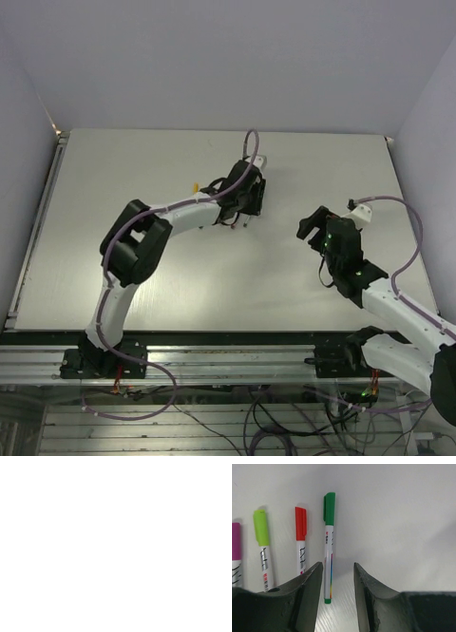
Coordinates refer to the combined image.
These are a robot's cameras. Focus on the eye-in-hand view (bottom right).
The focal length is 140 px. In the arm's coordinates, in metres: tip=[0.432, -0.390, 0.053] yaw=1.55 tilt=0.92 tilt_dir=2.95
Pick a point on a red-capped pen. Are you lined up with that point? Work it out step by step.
Red-capped pen: at (301, 546)
Where the gripper would land if lowered straight down: (339, 563)
Gap right in the image ≈ -0.048 m
Gap up in the image ≈ 0.022 m
Image right, in the arm's axes = (cos(yaw), sin(yaw)) = (cos(1.55), sin(1.55)) = (0.021, 1.000)
Image up, in the arm's axes = (-sin(yaw), cos(yaw)) = (-1.000, 0.021)
Move = gap right × image right + gap up × image up = -0.048 × (0.021, 1.000) + 0.022 × (-1.000, 0.021) = (-0.023, -0.048) m
New position = tip + move = (0.432, -0.390) + (-0.023, -0.048) = (0.409, -0.438) m
Distance to move = √((-0.023)² + (-0.048)²) = 0.053 m
Lined up (within 0.02 m)? 0.053 ≥ 0.02, so no
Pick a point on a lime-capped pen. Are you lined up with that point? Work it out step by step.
Lime-capped pen: at (263, 552)
Where the gripper would land if lowered straight down: (339, 563)
Gap right in the image ≈ -0.089 m
Gap up in the image ≈ 0.015 m
Image right, in the arm's axes = (cos(yaw), sin(yaw)) = (cos(1.55), sin(1.55)) = (0.021, 1.000)
Image up, in the arm's axes = (-sin(yaw), cos(yaw)) = (-1.000, 0.021)
Move = gap right × image right + gap up × image up = -0.089 × (0.021, 1.000) + 0.015 × (-1.000, 0.021) = (-0.017, -0.089) m
New position = tip + move = (0.432, -0.390) + (-0.017, -0.089) = (0.415, -0.479) m
Distance to move = √((-0.017)² + (-0.089)²) = 0.091 m
Lined up (within 0.02 m)? 0.091 ≥ 0.02, so no
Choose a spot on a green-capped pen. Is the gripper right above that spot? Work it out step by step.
Green-capped pen: at (329, 548)
Where the gripper would land if lowered straight down: (339, 563)
Gap right in the image ≈ -0.013 m
Gap up in the image ≈ 0.021 m
Image right, in the arm's axes = (cos(yaw), sin(yaw)) = (cos(1.55), sin(1.55)) = (0.021, 1.000)
Image up, in the arm's axes = (-sin(yaw), cos(yaw)) = (-1.000, 0.021)
Move = gap right × image right + gap up × image up = -0.013 × (0.021, 1.000) + 0.021 × (-1.000, 0.021) = (-0.021, -0.013) m
New position = tip + move = (0.432, -0.390) + (-0.021, -0.013) = (0.411, -0.403) m
Distance to move = √((-0.021)² + (-0.013)²) = 0.025 m
Lined up (within 0.02 m)? 0.025 ≥ 0.02, so no
